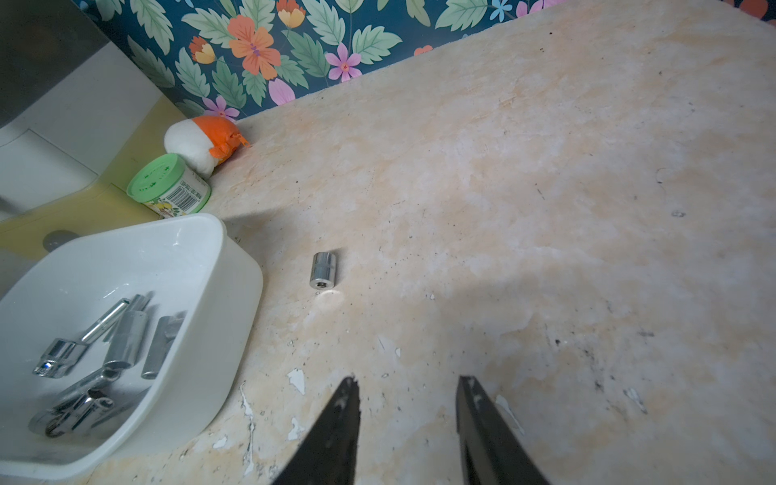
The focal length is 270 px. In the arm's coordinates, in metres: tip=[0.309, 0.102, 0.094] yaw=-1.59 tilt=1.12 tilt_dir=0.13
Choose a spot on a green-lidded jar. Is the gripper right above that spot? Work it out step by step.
Green-lidded jar: at (165, 186)
Going straight down, the gripper lands at: (443, 417)
Gap right in the picture: about -0.297 m
Gap up in the picture: about 0.217 m
Picture right, in the arm's axes = (cos(yaw), sin(yaw)) = (cos(-1.59), sin(-1.59)) = (-0.019, -1.000)
Picture up, in the arm's axes = (-sin(yaw), cos(yaw)) = (1.000, -0.019)
Move = gap right * picture right + gap up * picture up = -0.297 * (-0.019, -1.000) + 0.217 * (1.000, -0.019) = (0.223, 0.293) m
Target = tip + move = (0.309, 0.102) + (0.223, 0.293) = (0.532, 0.395) m
Length of the move = sqrt(0.223^2 + 0.293^2) = 0.368 m
Lined up (within 0.02 m)? 0.368 >= 0.02, so no
